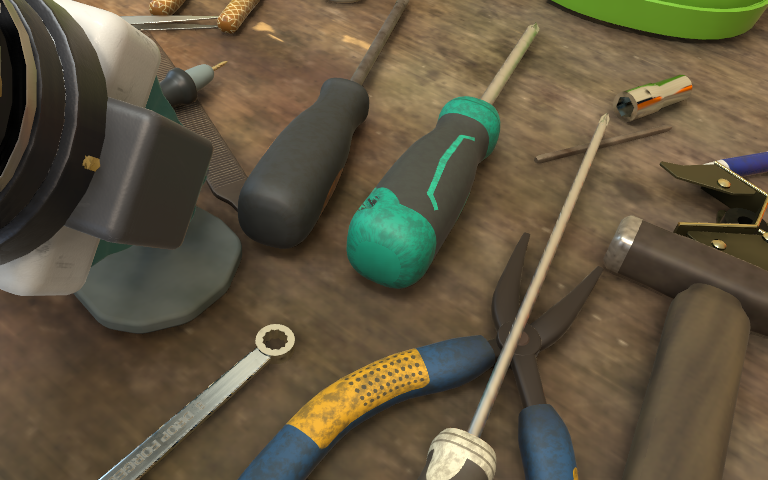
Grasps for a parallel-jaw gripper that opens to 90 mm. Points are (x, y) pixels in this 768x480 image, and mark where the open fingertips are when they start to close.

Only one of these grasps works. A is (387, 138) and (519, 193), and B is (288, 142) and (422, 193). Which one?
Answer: A

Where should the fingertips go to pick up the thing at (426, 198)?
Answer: [[375, 177], [489, 222]]

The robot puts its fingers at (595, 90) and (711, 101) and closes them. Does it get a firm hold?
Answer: Yes

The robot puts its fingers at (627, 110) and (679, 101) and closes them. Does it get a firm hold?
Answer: No

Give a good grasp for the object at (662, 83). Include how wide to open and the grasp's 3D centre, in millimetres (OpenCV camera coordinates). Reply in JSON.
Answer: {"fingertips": [[607, 113], [698, 100]], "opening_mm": 60, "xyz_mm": [145, -71, 385]}

